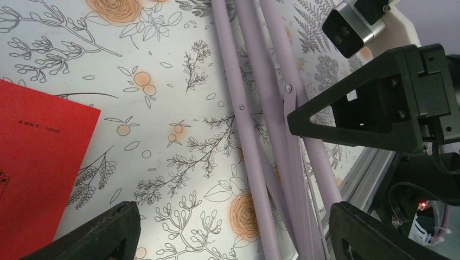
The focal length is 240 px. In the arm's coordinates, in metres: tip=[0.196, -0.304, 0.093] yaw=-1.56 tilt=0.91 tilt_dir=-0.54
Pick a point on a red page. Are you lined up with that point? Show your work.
Red page: pixel (46, 123)
Spot straight below the gripper: (167, 209)
Offset right in the picture ~ -0.076 m
Offset up in the picture ~ 0.049 m
Picture right, in the arm's axes = (cos(yaw), sin(yaw)) = (cos(-1.56), sin(-1.56)) = (0.011, -1.000)
Picture up, in the arm's axes = (-sin(yaw), cos(yaw)) = (1.000, 0.011)
Move = offset right * picture right + offset up * picture up = -0.076 * (0.011, -1.000) + 0.049 * (1.000, 0.011) = (0.048, 0.077) m
New position = tip + move = (0.196, -0.304) + (0.048, 0.077) = (0.244, -0.227) m
Length of the move = sqrt(0.048**2 + 0.077**2) = 0.091 m
Lined up (within 0.02 m)? 0.091 >= 0.02, so no
